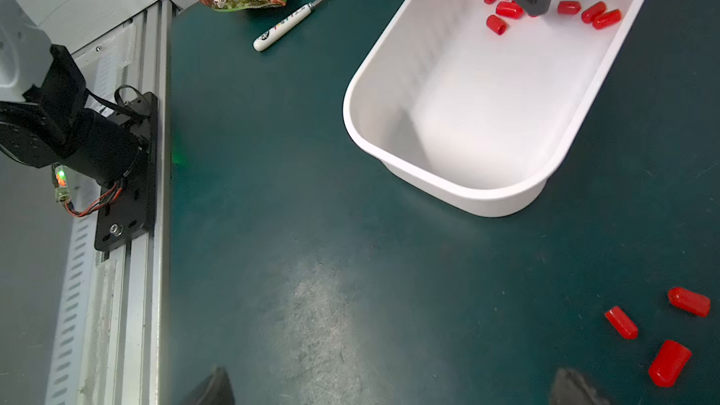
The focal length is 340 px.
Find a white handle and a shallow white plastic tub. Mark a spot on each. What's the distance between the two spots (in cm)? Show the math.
White handle: pixel (293, 19), depth: about 43.0 cm
Shallow white plastic tub: pixel (469, 104), depth: about 31.1 cm
Gap across the image: about 23.8 cm
Depth gap = 43.0 - 31.1 = 11.9 cm
Distance = sqrt(gap across the image^2 + depth gap^2) = sqrt(23.8^2 + 11.9^2) = 26.6 cm
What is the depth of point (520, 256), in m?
0.248
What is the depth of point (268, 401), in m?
0.258
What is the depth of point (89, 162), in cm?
35.1
